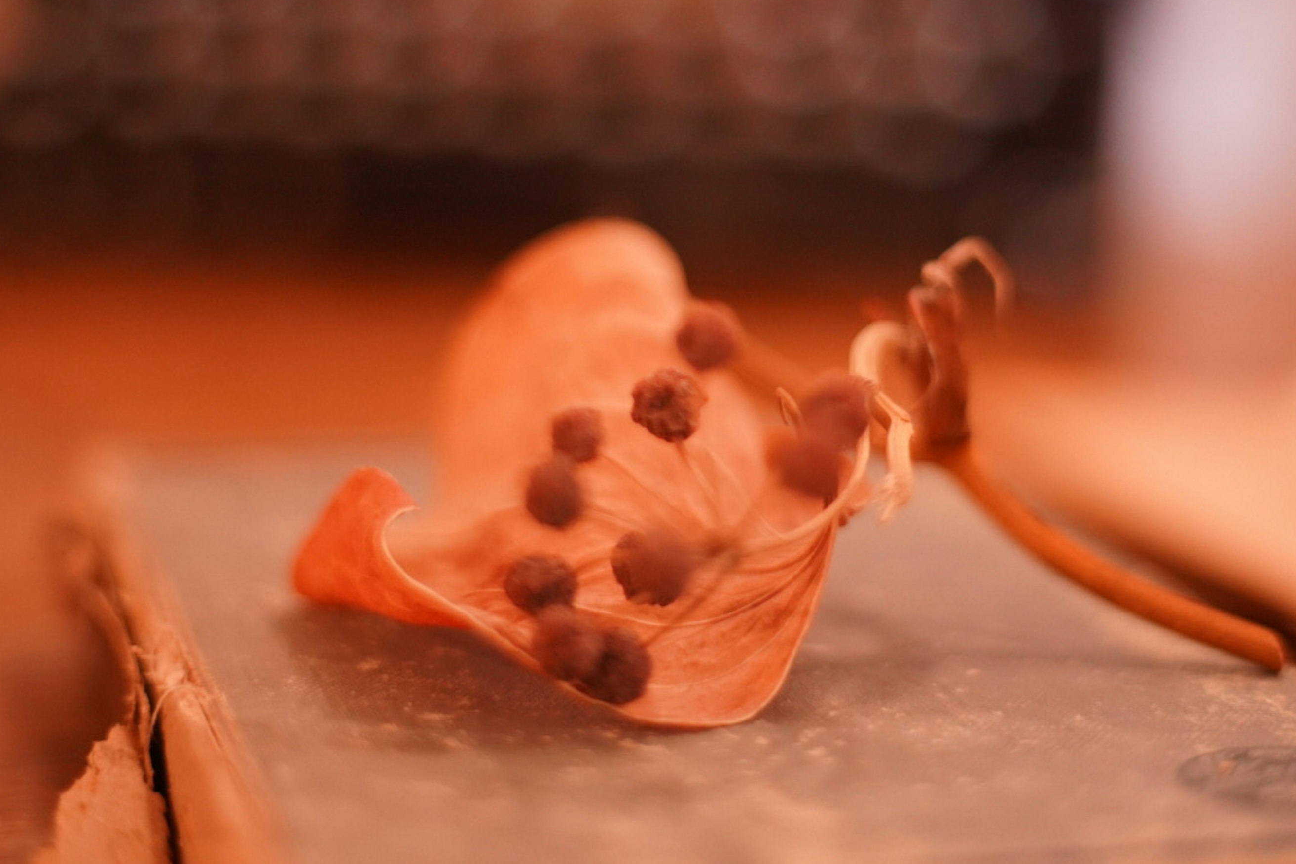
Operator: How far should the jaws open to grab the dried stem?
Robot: 0.3 cm
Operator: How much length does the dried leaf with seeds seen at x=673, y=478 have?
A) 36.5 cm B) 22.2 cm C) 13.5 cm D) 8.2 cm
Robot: D) 8.2 cm
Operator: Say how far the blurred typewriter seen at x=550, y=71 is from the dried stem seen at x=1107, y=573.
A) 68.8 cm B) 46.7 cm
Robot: B) 46.7 cm
